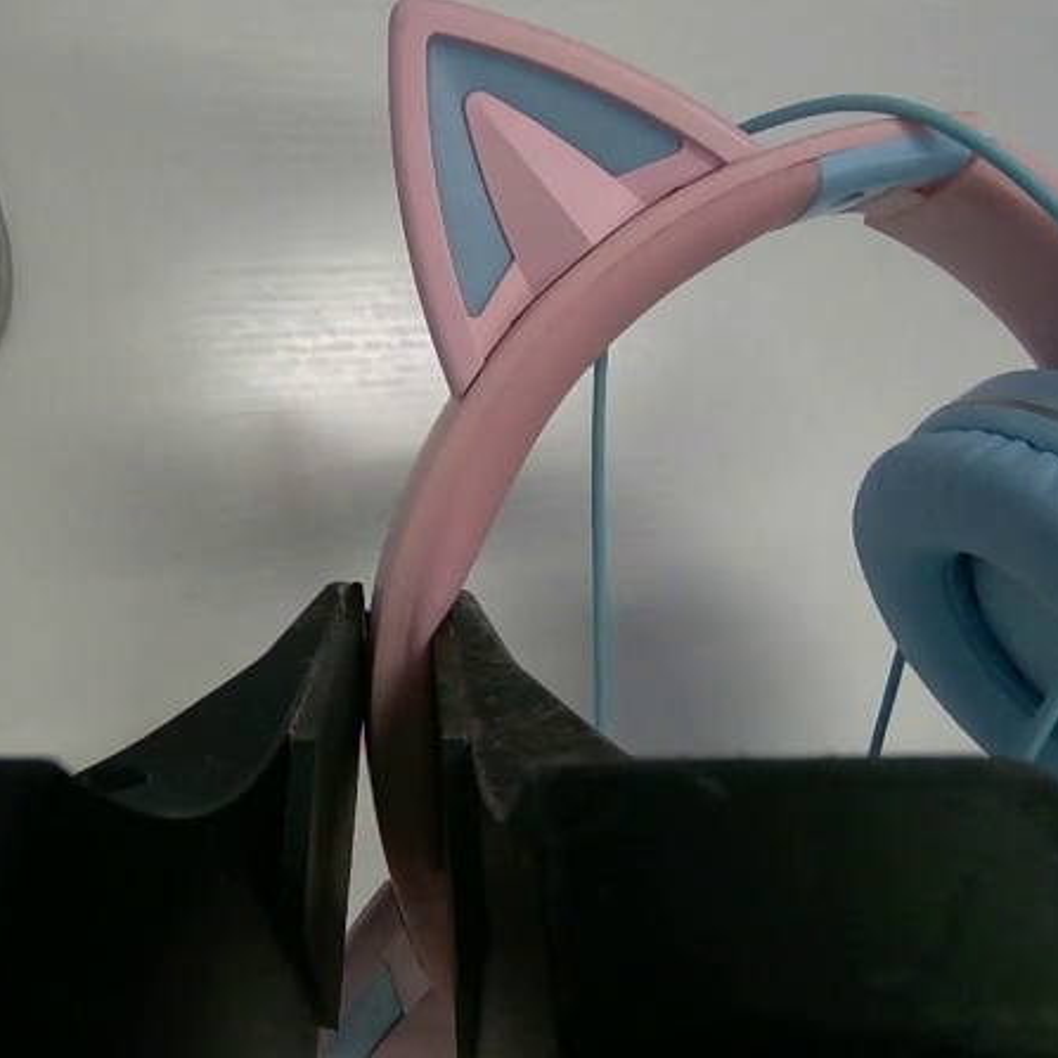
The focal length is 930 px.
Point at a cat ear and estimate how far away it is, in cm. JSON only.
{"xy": [531, 140], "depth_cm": 12.2}
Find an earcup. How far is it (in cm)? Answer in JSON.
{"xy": [992, 519], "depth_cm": 12.8}
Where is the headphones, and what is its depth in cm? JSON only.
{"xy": [566, 188], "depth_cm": 12.2}
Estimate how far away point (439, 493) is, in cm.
12.2
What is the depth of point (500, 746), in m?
0.082
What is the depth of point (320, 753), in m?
0.091
